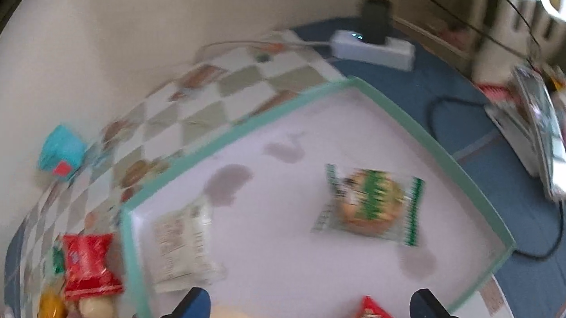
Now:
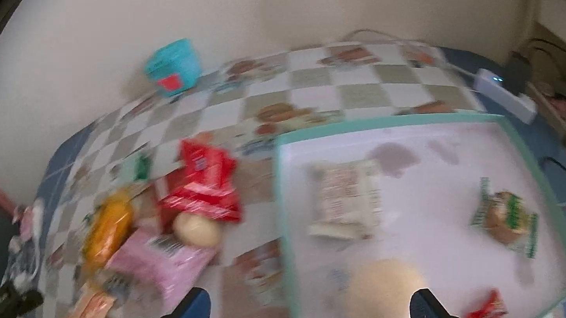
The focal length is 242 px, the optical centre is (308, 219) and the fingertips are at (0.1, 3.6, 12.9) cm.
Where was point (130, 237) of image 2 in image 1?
out of view
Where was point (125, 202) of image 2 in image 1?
[53, 297]
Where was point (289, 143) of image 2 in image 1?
[134, 208]
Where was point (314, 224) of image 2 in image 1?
[158, 283]
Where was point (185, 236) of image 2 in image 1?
[88, 317]
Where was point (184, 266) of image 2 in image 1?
out of view
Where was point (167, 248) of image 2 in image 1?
out of view
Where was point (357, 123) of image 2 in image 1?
[186, 160]
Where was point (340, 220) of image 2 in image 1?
[172, 275]
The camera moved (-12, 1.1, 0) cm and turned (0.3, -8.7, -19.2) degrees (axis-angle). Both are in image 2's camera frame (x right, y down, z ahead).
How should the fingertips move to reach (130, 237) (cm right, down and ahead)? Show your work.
Match in image 1: out of view, so can't triangulate
Depth by eye ~ 19.4 cm
Right of the camera ~ -17.8 cm
Down from the camera ~ 1.9 cm
From the fingertips = (right, down, depth) - fingertips = (-17.8, 1.9, 19.4) - (0.1, 3.6, 12.9) = (-17.9, -1.7, 6.5) cm
Would closing now pinch that exact spot? no
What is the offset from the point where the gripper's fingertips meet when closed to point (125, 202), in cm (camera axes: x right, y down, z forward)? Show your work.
Match in image 1: (53, 297)
Lens distortion: too large to triangulate
Depth by eye ~ 21.8 cm
Right of the camera ~ -20.9 cm
Down from the camera ~ -2.0 cm
From the fingertips = (right, down, depth) - fingertips = (-20.9, -2.0, 21.8) - (0.1, 3.6, 12.9) = (-21.0, -5.6, 8.9) cm
Would closing now pinch that exact spot? no
